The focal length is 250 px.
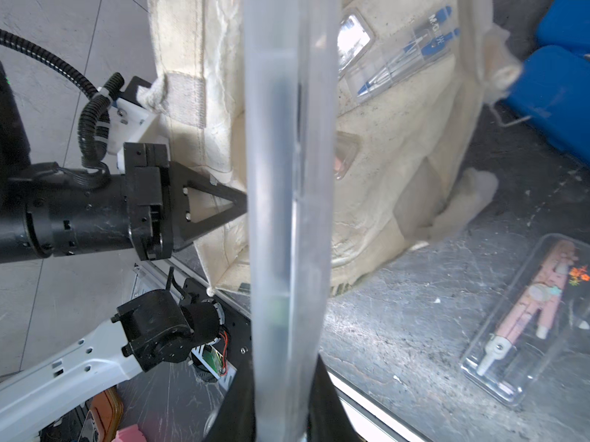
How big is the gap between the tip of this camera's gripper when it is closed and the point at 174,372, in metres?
0.497

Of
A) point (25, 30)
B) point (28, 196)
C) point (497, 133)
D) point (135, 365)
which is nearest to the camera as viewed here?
point (28, 196)

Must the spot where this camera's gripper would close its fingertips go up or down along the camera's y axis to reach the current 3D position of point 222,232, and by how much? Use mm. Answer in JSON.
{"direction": "up", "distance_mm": 40}

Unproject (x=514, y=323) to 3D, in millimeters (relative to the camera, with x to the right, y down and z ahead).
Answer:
(198, 86, 230)

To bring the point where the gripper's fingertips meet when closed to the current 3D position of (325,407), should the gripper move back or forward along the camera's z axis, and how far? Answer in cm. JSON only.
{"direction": "back", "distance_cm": 3.0}

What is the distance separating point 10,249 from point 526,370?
0.411m

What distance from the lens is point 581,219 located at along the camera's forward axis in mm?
216

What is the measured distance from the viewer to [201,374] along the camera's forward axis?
1.421 feet

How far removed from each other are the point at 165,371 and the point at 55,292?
0.278 m

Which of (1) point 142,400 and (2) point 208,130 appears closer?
(2) point 208,130

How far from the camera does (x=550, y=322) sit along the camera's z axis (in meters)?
0.218

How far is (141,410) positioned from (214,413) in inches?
9.54

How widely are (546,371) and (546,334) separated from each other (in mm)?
28

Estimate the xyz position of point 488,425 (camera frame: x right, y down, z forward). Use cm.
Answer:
(17.6, 17.4, 23.2)

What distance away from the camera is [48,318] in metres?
0.506

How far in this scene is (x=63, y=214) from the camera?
0.545 ft

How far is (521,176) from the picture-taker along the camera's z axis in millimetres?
239

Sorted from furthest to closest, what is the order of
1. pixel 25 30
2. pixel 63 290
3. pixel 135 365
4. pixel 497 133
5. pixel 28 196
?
pixel 63 290 → pixel 25 30 → pixel 135 365 → pixel 497 133 → pixel 28 196

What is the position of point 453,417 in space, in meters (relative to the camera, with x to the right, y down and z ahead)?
(0.154, 0.178, 0.246)

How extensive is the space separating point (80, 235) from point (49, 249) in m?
0.023

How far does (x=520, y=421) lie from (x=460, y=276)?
0.390 ft

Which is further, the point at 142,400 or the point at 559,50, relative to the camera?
the point at 142,400

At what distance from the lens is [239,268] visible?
0.253 meters

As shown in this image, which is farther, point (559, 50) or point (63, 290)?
point (63, 290)

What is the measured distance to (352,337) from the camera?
1.001 feet

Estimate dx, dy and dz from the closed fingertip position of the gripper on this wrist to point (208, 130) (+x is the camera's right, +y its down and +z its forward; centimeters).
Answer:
(-6.9, -12.1, 10.9)

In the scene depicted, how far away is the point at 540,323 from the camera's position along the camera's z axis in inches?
8.72
